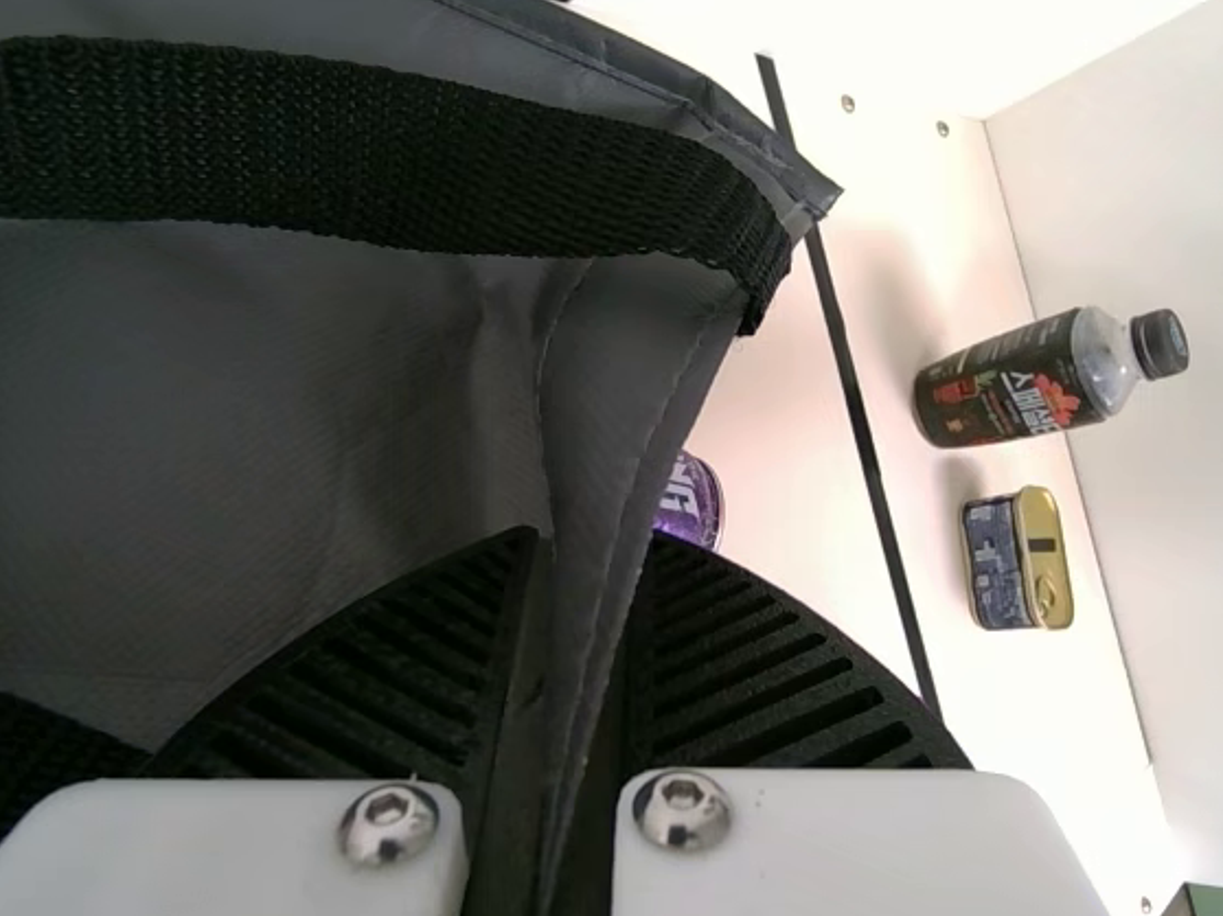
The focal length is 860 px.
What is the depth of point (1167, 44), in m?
0.66
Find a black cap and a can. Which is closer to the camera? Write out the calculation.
Black cap: at (1158, 334), depth ≈ 49.7 cm
Can: at (1011, 535), depth ≈ 57.3 cm
Comparison: 49.7 < 57.3
Closer: black cap
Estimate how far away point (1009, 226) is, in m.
0.76
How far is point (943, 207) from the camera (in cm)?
68.4
